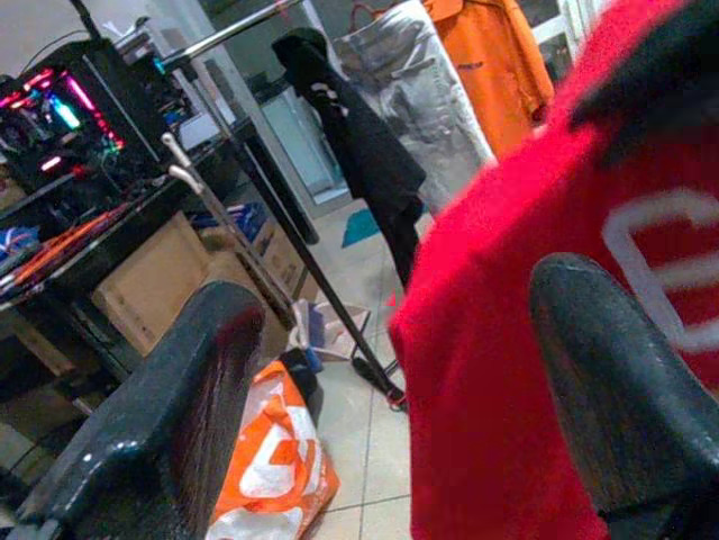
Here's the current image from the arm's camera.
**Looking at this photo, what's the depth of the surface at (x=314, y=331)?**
137.9 centimetres

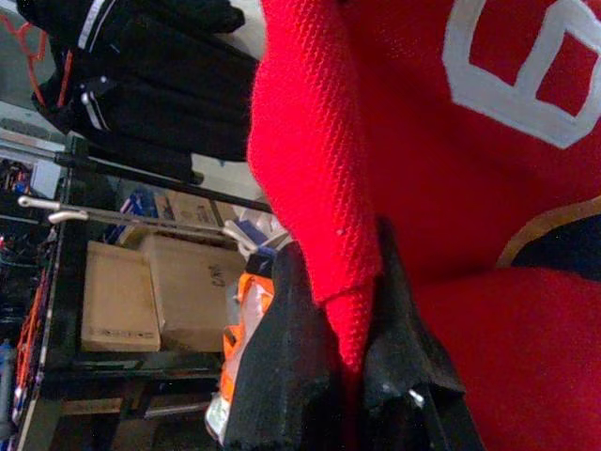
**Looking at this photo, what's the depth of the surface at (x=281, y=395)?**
5.5 centimetres

